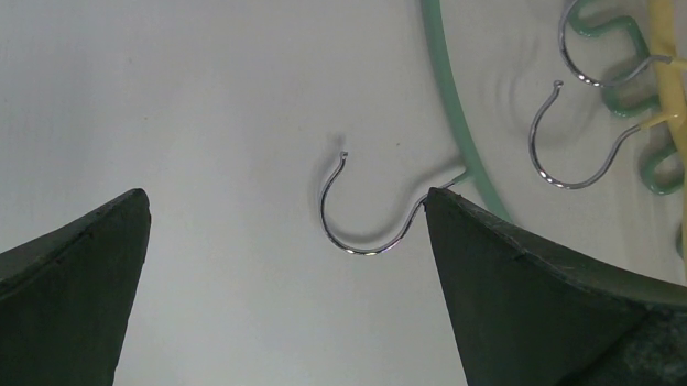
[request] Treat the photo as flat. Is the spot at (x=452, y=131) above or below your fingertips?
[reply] above
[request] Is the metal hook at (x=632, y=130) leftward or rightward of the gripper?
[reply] right
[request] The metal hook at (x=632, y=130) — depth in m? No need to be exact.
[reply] 0.25
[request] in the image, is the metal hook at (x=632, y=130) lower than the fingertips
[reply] no
